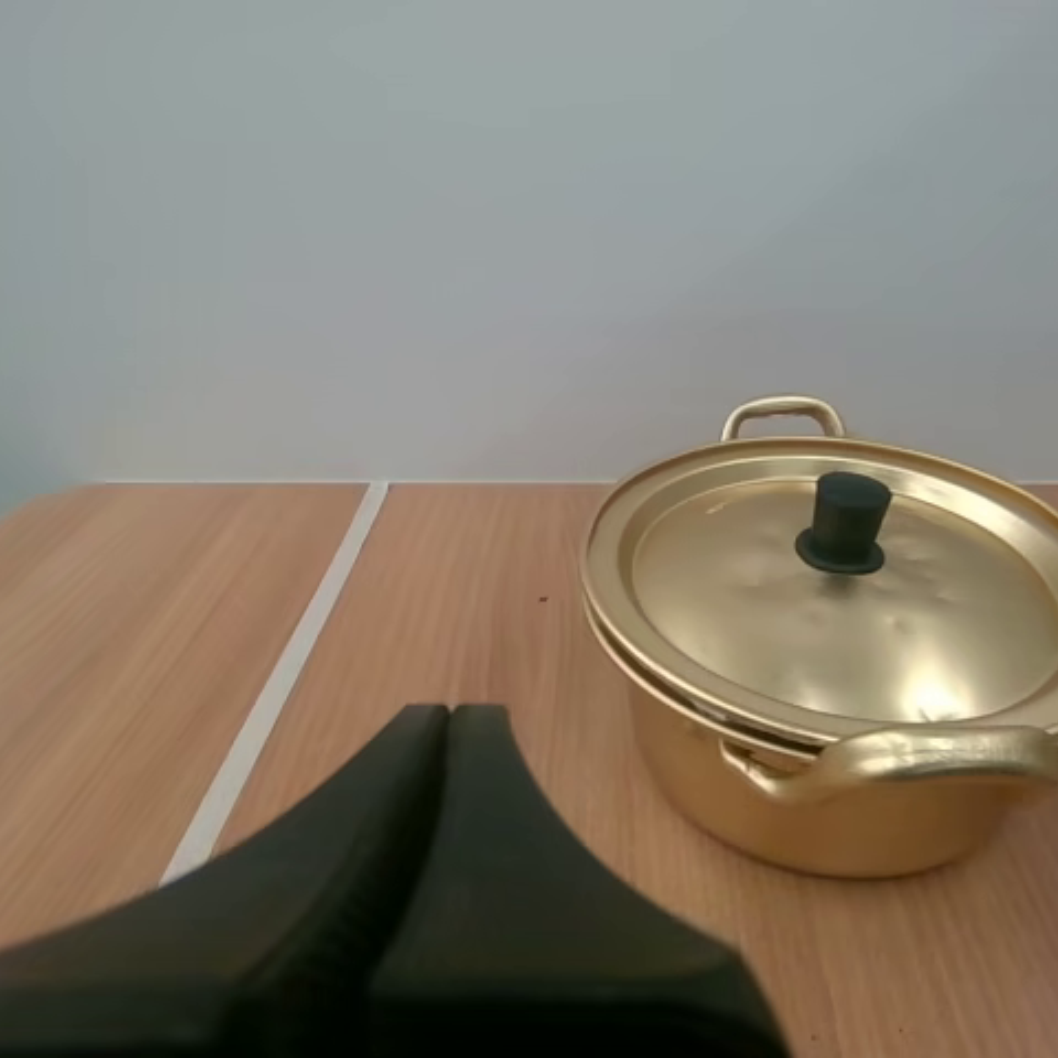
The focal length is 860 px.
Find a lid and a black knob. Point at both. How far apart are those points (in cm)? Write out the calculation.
Lid: pixel (834, 585), depth ~ 26.2 cm
Black knob: pixel (849, 505), depth ~ 25.8 cm
Difference in the image plane ~ 2.4 cm
Depth difference = 26.2 - 25.8 = 0.4 cm
Total distance = sqrt(difference in the image plane**2 + depth difference**2) = sqrt(2.4**2 + 0.4**2) = 2.4 cm
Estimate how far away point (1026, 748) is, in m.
0.181
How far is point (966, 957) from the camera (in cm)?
23.8
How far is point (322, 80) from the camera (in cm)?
40.0
